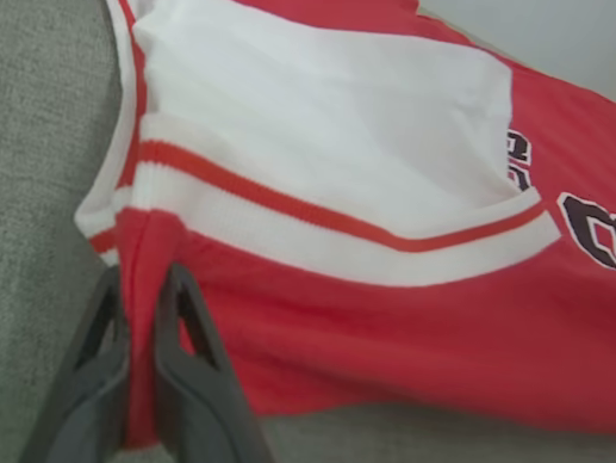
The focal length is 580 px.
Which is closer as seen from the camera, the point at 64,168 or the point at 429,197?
the point at 64,168

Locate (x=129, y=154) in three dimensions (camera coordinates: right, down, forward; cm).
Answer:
(-4.4, -2.0, 14.0)

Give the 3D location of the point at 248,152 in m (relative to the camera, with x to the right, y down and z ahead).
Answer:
(-0.016, -0.022, 0.159)

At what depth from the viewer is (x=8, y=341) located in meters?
0.10

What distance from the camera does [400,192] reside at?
19.4cm

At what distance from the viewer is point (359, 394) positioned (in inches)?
5.95

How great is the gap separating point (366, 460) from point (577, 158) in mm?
247

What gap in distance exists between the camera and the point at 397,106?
216mm

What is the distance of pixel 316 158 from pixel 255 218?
0.04 m

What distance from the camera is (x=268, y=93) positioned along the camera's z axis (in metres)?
0.18

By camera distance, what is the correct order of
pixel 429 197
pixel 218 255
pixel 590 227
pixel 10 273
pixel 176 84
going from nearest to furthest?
pixel 10 273, pixel 218 255, pixel 176 84, pixel 429 197, pixel 590 227

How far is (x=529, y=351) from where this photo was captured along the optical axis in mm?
197

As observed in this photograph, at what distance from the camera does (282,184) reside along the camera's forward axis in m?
0.16

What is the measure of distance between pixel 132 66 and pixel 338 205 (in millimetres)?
72

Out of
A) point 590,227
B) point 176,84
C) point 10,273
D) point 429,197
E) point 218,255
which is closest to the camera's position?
point 10,273

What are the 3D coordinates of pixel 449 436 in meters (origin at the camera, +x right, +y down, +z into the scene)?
(0.036, 0.054, 0.163)

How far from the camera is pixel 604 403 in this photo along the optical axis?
20.9 cm

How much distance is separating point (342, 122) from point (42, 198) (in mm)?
109

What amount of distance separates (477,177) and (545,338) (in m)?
0.06

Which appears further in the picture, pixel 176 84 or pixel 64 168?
pixel 176 84

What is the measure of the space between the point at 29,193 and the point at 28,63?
0.04 m

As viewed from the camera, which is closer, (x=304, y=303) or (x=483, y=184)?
(x=304, y=303)

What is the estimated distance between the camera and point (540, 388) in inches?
7.50
